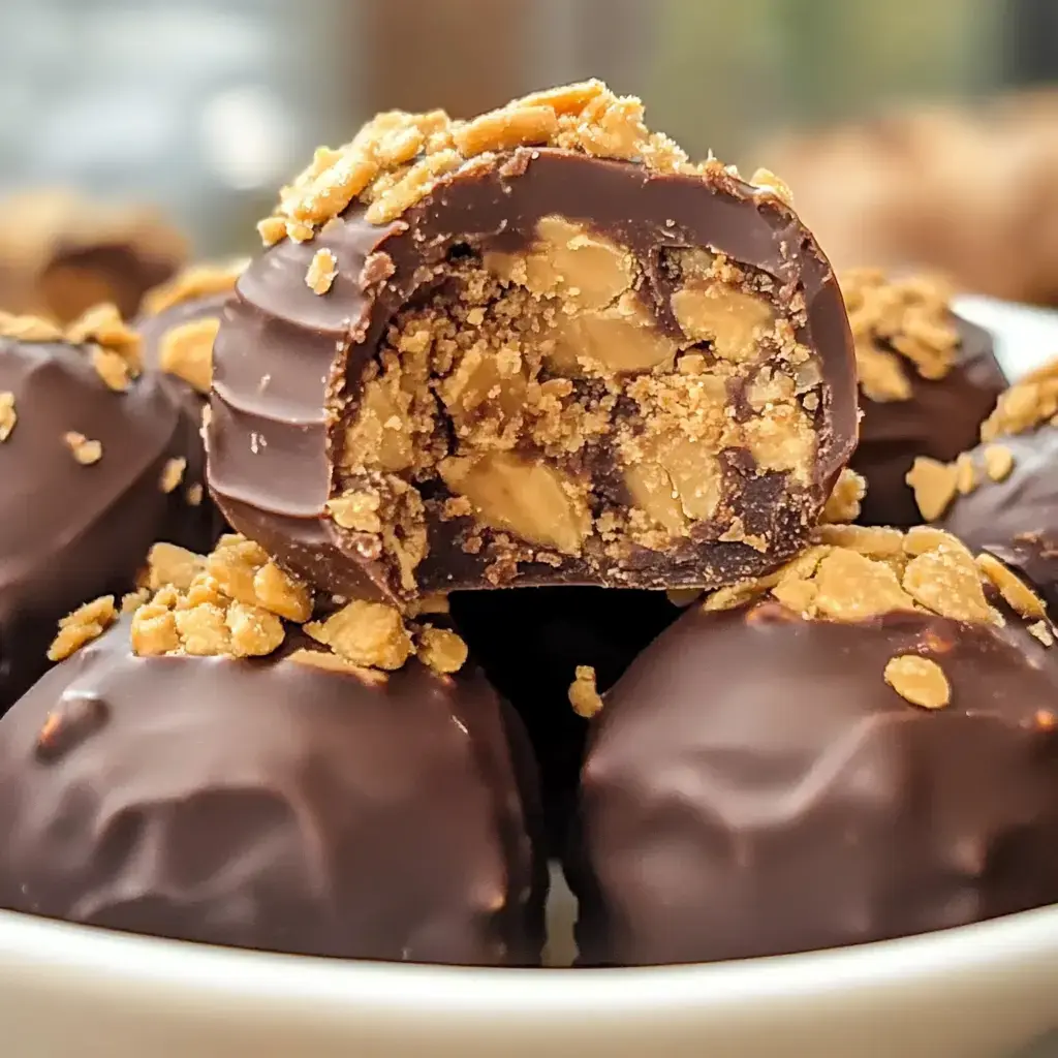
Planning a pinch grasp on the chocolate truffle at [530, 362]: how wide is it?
36 millimeters.

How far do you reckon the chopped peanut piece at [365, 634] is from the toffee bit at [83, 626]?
19 millimeters.

